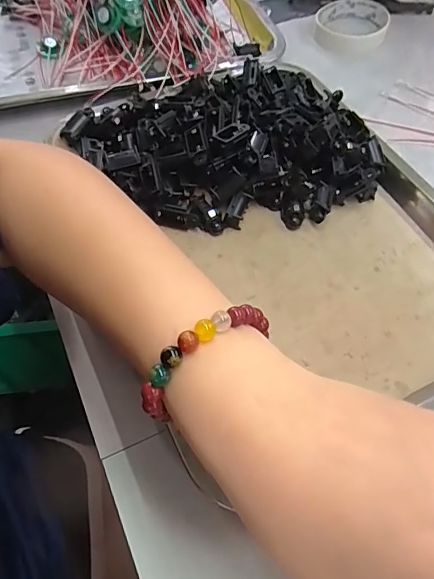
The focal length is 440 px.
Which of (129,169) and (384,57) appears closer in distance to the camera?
(129,169)

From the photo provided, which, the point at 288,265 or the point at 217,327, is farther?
the point at 288,265

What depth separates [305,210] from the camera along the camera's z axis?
1.143ft

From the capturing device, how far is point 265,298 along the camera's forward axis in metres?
0.31

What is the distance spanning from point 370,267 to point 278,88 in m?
0.19

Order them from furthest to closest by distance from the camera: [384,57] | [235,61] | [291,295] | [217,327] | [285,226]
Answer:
[384,57] → [235,61] → [285,226] → [291,295] → [217,327]

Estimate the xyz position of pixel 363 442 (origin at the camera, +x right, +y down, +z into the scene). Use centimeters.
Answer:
(4.5, 4.7, 13.5)

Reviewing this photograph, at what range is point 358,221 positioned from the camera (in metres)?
0.35

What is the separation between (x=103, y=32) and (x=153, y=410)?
39.8 cm

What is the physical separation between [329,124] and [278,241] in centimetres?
10.2

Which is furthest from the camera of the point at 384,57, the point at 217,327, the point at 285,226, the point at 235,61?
the point at 384,57

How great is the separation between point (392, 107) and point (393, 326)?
24.8cm

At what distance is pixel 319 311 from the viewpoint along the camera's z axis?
305 mm

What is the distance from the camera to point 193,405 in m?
0.15

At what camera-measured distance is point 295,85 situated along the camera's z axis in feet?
1.31

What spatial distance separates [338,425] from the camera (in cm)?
14.1

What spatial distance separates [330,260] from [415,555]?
0.773 ft

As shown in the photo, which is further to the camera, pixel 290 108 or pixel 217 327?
pixel 290 108

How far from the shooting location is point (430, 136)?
0.41m

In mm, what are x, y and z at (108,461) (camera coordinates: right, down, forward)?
(-63, 99, 257)

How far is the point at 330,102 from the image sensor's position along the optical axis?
1.258 feet

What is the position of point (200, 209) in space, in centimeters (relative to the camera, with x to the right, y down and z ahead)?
(-1.2, -6.1, 33.6)

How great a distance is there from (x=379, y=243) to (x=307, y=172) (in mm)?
84
